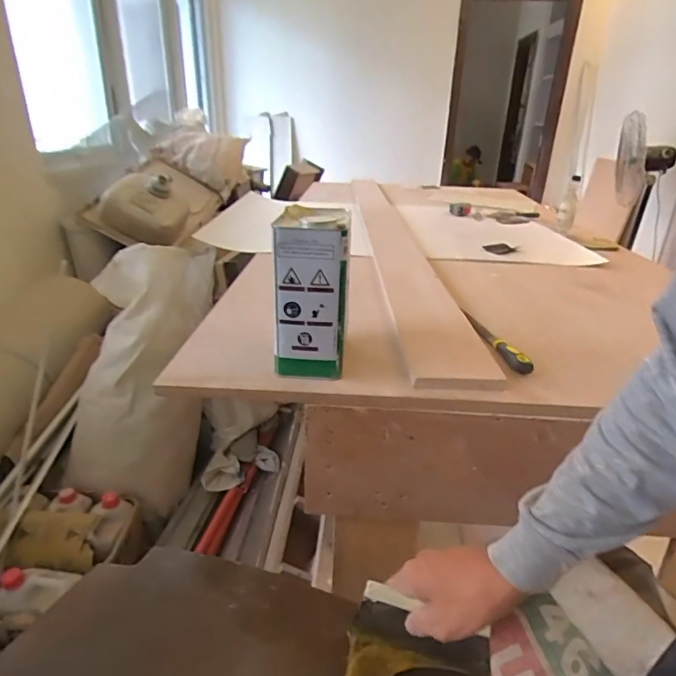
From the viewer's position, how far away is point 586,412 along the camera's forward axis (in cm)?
66.6

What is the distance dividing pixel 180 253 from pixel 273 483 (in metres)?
0.765

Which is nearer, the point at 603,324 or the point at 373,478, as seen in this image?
the point at 373,478

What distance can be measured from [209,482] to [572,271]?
4.098ft

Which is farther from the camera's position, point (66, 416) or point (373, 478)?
point (66, 416)

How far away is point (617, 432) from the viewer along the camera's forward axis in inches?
15.14

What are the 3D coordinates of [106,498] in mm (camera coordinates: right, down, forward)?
(-625, 433, 1266)

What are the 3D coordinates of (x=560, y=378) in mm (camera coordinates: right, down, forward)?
(352, 64, 740)

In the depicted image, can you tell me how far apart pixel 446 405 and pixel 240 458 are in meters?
1.064

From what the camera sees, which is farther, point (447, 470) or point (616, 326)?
point (616, 326)

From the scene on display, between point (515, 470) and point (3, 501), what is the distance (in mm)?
1283

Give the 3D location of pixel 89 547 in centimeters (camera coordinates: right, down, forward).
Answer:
(-60.4, 50.9, 114.1)

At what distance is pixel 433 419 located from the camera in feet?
2.260

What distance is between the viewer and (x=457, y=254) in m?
1.699

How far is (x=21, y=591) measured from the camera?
1.024 meters

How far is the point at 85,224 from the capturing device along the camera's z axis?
6.583 feet

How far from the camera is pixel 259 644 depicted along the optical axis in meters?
0.505

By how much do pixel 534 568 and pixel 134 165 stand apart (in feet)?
8.977

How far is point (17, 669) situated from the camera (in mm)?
479

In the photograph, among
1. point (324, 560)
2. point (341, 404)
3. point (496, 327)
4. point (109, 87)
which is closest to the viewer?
point (341, 404)

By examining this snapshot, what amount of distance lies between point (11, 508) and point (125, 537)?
0.319 m

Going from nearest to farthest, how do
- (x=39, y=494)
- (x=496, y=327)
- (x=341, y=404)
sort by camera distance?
1. (x=341, y=404)
2. (x=496, y=327)
3. (x=39, y=494)

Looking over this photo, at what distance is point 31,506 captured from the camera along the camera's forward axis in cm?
125.3
